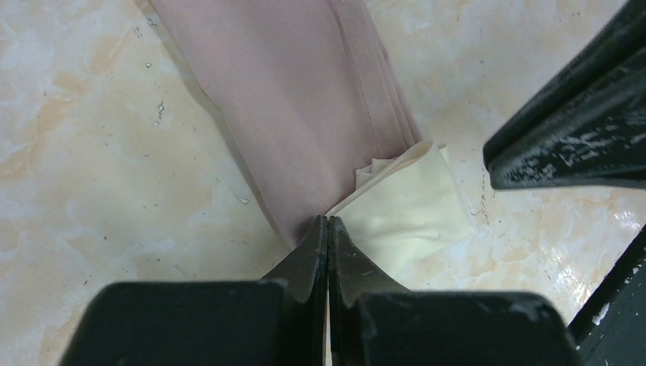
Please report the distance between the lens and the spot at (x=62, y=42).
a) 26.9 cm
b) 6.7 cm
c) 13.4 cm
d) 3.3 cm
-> c
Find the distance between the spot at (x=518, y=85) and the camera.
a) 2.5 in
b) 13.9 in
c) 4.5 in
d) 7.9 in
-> d
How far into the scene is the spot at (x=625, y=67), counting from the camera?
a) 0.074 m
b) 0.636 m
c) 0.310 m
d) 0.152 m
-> a
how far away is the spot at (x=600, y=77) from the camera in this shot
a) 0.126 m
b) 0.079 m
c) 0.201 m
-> b
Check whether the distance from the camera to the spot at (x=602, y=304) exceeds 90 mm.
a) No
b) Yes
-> b
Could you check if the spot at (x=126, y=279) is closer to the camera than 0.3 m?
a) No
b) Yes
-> b
